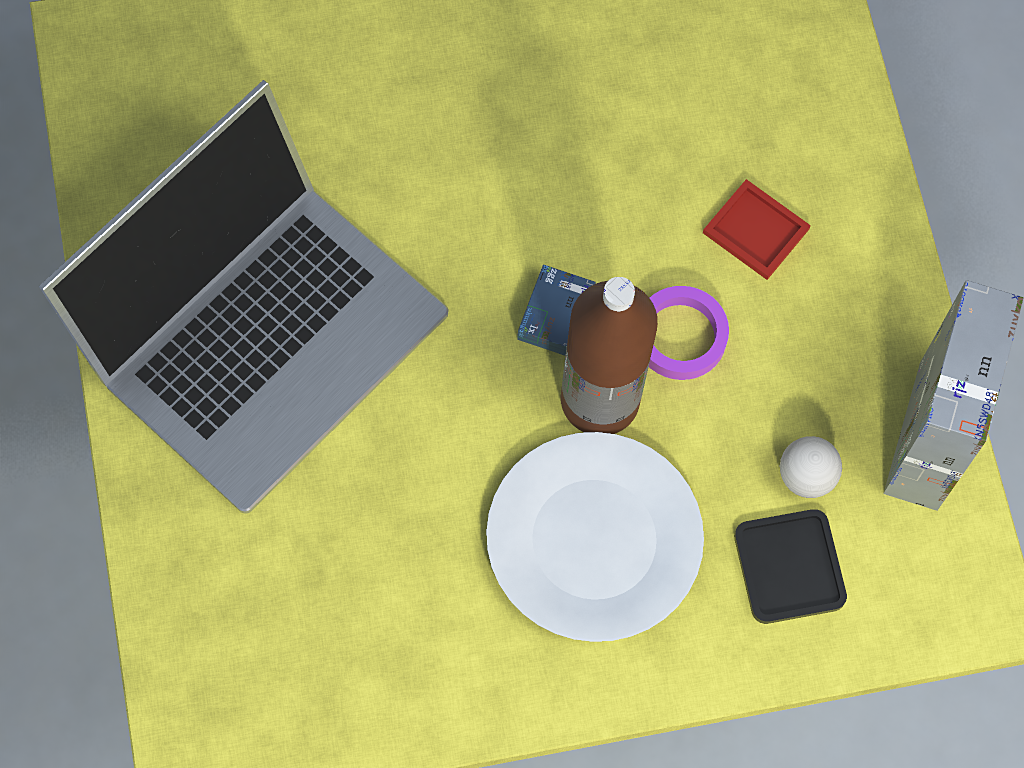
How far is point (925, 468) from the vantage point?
2.305 metres

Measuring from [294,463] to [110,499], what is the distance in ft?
0.663

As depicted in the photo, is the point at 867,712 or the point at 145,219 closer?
the point at 145,219

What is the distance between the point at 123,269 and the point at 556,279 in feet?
1.563

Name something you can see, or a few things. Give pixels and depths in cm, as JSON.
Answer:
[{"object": "bottle", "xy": [607, 356], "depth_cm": 220.9}]

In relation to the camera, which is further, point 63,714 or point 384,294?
point 63,714

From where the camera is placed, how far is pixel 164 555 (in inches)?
93.47

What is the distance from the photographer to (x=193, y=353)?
8.005ft

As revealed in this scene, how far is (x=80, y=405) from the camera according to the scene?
3397 millimetres

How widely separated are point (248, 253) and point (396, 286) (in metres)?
0.171

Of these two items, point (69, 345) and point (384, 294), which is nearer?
point (384, 294)

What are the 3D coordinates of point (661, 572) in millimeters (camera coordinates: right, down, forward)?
(160, 202, 2371)

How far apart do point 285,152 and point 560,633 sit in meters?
0.606

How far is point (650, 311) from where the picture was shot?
2215 mm

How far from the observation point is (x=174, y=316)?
244.9 centimetres

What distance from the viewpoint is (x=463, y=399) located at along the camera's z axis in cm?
244.2

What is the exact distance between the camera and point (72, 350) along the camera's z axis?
3428mm

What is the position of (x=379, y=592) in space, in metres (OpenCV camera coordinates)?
(-0.141, 0.223, 2.365)
